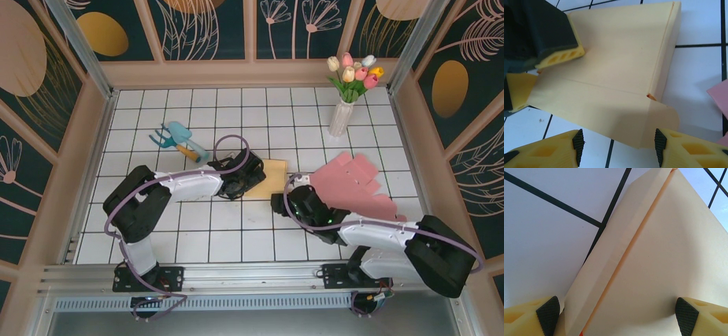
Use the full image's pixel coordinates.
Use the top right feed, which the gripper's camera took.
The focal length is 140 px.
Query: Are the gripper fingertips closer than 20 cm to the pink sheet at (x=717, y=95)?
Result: Yes
